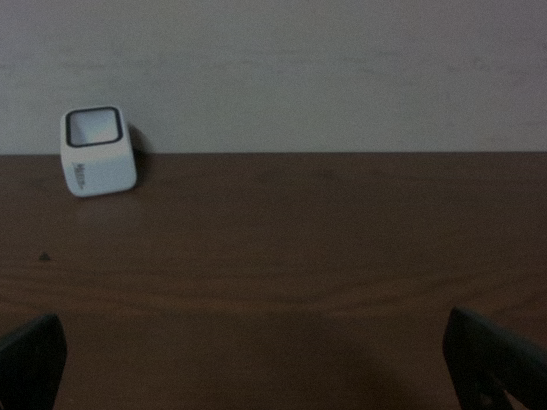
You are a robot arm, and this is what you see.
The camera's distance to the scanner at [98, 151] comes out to 47.0 cm.
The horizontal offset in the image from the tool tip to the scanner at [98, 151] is 19.1 cm left.
